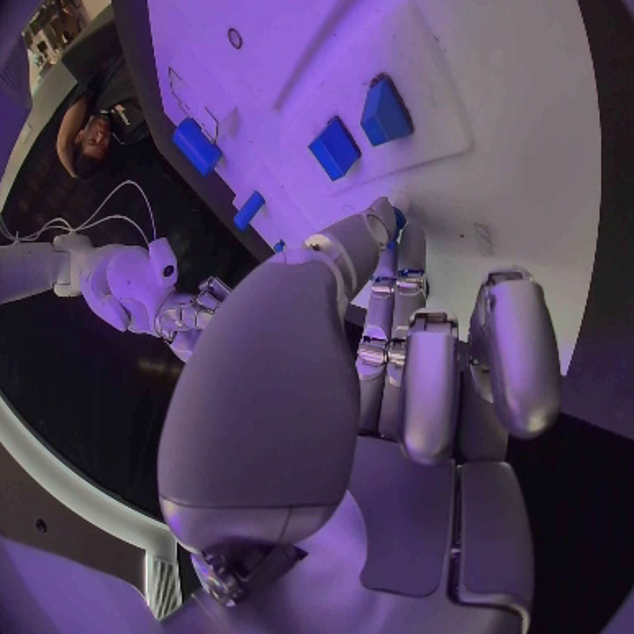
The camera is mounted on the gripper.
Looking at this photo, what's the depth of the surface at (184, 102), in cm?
16.0cm.
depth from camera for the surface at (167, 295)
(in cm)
31.7cm.
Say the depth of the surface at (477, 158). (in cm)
7.1cm.
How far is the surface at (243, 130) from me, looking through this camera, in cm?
17.7cm.
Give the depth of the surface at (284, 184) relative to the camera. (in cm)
20.7cm.
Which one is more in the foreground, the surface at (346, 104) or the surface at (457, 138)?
The surface at (457, 138).
